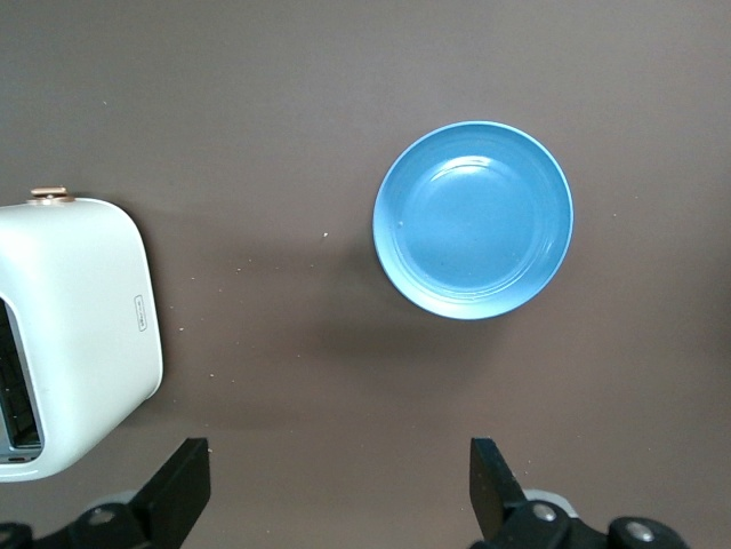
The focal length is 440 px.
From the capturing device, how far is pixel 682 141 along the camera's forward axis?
44.2cm

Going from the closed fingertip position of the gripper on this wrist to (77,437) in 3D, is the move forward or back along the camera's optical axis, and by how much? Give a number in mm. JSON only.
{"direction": "forward", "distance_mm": 200}

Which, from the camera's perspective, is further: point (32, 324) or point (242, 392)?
point (242, 392)

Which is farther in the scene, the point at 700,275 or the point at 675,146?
the point at 700,275

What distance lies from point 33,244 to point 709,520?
0.782 meters

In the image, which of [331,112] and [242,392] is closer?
[331,112]

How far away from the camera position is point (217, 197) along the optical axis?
0.466m

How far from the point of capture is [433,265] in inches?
18.55

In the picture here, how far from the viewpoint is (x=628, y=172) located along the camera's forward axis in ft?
1.476

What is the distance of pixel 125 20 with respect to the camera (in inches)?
16.81

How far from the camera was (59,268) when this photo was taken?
34.7cm

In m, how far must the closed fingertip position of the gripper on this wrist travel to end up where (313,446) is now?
0.403

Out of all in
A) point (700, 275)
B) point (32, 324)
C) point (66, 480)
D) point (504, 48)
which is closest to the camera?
point (32, 324)

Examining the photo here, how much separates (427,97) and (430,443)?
0.389 metres

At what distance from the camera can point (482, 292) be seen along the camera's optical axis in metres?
0.471

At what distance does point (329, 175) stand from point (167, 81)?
186mm

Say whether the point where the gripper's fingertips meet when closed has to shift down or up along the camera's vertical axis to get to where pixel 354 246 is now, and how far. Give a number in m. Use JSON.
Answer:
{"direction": "up", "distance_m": 0.097}

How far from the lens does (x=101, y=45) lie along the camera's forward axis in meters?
0.433

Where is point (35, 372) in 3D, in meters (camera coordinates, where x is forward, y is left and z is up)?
(0.337, 0.256, -0.071)

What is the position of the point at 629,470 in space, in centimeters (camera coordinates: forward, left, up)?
(53.4, -31.7, -23.3)

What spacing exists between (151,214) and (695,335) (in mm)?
613

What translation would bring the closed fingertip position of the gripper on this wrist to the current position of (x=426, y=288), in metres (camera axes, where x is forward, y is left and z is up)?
(0.306, -0.071, 0.052)

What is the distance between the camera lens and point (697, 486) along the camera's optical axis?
537 millimetres

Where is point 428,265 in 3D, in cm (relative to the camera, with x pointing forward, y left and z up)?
(47.2, -6.3, 1.4)

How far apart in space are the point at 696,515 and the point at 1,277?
76.9 centimetres

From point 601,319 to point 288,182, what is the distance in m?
0.373

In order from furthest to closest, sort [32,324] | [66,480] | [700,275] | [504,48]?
[66,480], [700,275], [504,48], [32,324]
